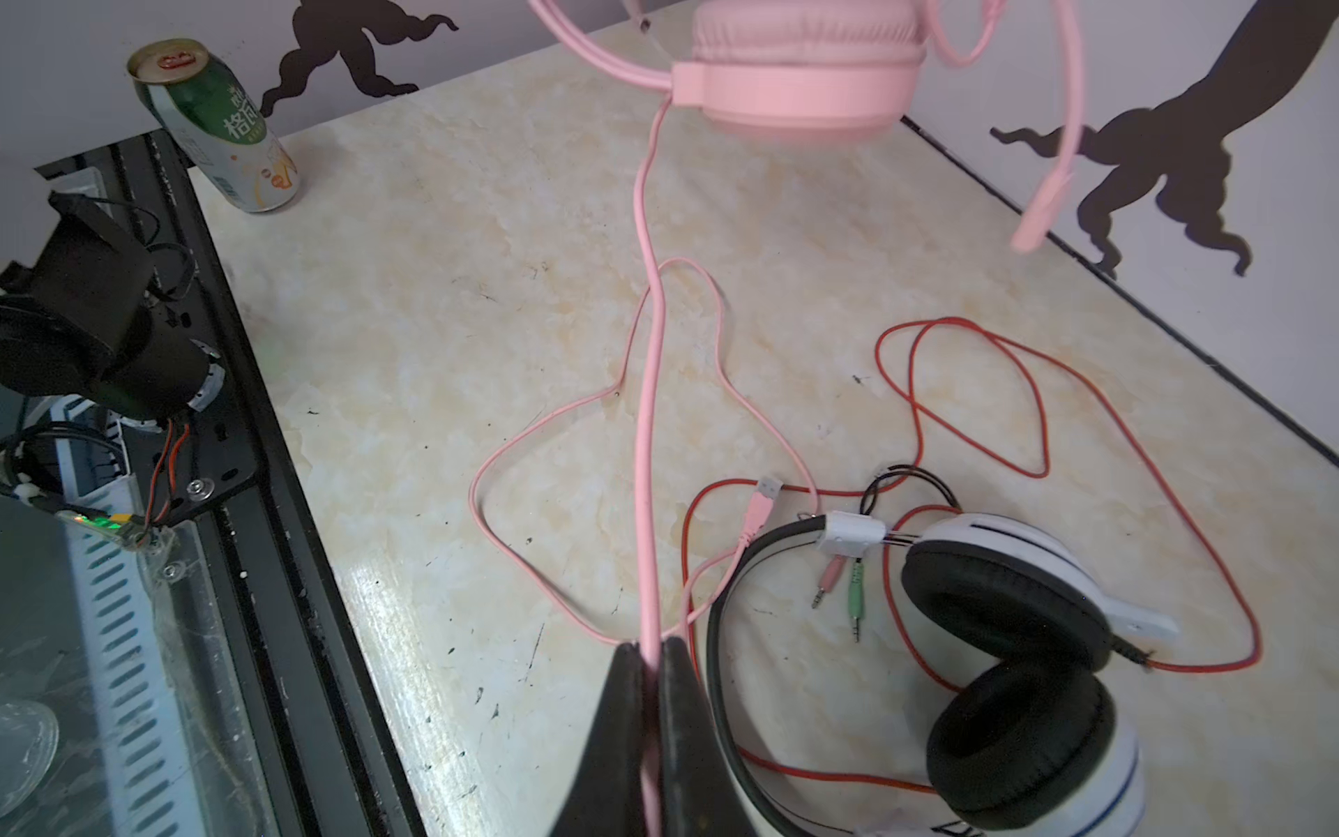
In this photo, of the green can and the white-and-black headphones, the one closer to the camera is the white-and-black headphones.
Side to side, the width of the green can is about 6.6cm.
